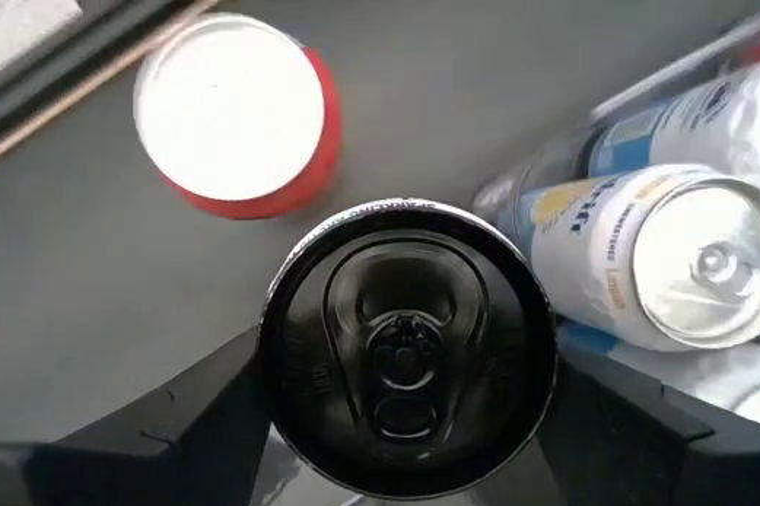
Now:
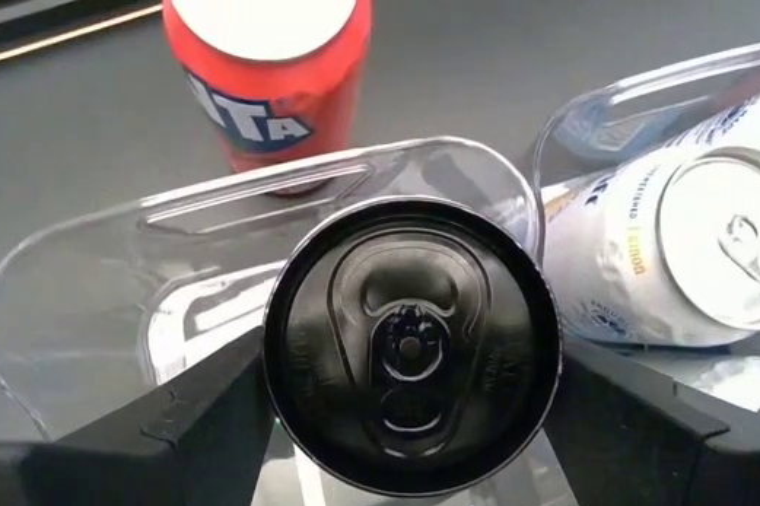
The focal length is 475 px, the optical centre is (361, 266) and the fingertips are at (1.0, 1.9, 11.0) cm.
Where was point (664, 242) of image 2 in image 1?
[639, 283]
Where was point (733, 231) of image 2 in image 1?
[706, 255]
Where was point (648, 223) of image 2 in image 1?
[624, 265]
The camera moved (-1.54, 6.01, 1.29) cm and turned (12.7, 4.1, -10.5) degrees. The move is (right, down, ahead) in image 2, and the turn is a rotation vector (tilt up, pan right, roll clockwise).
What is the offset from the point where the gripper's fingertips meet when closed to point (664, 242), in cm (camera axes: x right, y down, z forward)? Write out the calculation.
Same point in image 1: (639, 283)
Lens distortion: small
Without the rotation = (639, 283) rotated by (-12.7, -4.1, 10.5) degrees = (589, 436)
Shift in y = 436 - 242 = 194 px
Pixels from centre = 436 - 266 = 170 px
Depth = (focal length × move down - pixels from centre × move ahead) / shift = (475 × 6.01 - 170 × 1.29) / 194 = (2854.75 - 219.3) / 194 = 2635.45 / 194 = 13.6 cm
Right of the camera = (x - centre x) × depth / focal length = (664 - 361) × 13.6 / 475 = 8.7 cm
Down from the camera = (y - centre y) × depth / focal length = (242 - 266) × 13.6 / 475 = -0.7 cm
Offset = (right, down, depth) - fingertips = (8.7, -0.7, 13.6) - (1.0, 1.9, 11.0) = (7.7, -2.6, 2.6) cm
Would closing now pinch that exact spot? no
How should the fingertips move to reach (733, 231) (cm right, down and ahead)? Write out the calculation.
Same point in image 1: (706, 255)
Lens distortion: small
Without the rotation = (706, 255) rotated by (-12.7, -4.1, 10.5) degrees = (654, 419)
Shift in y = 419 - 231 = 188 px
Pixels from centre = 419 - 266 = 153 px
Depth = (focal length × move down - pixels from centre × move ahead) / shift = (475 × 6.01 - 153 × 1.29) / 188 = (2854.75 - 197.37) / 188 = 2657.38 / 188 = 14.1 cm
Right of the camera ≈ 11.2 cm
Down from the camera ≈ -1.1 cm
Offset = (right, down, depth) - fingertips = (11.2, -1.1, 14.1) - (1.0, 1.9, 11.0) = (10.2, -3.0, 3.1) cm
Would closing now pinch that exact spot? no
